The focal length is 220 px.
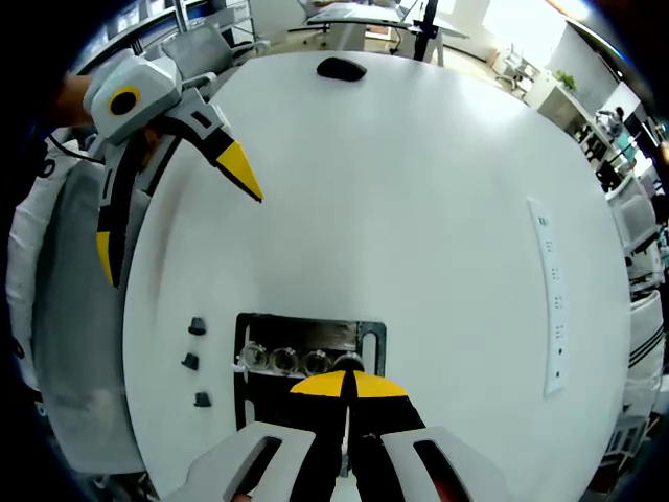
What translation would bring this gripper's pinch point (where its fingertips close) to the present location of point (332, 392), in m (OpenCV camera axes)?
(-0.009, -0.009, -0.043)

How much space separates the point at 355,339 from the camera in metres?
0.15

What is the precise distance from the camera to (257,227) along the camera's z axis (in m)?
0.22

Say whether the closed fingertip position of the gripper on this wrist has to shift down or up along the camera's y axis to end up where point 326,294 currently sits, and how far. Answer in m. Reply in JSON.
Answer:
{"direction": "up", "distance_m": 0.037}

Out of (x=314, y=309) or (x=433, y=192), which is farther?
(x=433, y=192)

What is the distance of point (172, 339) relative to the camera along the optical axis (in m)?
0.18

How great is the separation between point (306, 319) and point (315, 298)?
1.84 inches

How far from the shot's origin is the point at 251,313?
0.19 meters

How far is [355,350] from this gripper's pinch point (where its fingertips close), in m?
0.02

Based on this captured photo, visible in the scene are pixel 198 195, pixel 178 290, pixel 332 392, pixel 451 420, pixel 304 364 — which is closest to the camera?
pixel 332 392

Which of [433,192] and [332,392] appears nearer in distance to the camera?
[332,392]

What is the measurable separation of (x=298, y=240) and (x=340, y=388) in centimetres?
15.8

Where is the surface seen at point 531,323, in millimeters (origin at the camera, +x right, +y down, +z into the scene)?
(237, 71, 201)

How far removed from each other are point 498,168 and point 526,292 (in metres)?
0.20

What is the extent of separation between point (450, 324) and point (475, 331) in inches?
1.31

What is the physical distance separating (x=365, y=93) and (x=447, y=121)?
148 mm

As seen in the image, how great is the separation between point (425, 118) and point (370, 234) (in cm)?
24.0

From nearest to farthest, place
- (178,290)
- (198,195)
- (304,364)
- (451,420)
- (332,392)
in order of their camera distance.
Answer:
(332,392) < (304,364) < (451,420) < (178,290) < (198,195)

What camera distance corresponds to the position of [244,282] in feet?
0.66

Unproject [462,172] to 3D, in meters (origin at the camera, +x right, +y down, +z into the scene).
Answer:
(0.162, -0.131, 0.254)

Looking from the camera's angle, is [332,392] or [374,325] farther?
[374,325]

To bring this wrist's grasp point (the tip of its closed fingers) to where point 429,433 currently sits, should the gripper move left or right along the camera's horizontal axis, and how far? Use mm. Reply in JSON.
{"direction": "right", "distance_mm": 23}

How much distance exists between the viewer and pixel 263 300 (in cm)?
19.9

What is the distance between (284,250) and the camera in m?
0.21

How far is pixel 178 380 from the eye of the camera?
0.554 feet

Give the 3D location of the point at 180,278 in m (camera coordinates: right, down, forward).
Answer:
(-0.184, 0.013, 0.199)

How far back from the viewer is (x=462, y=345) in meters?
0.19
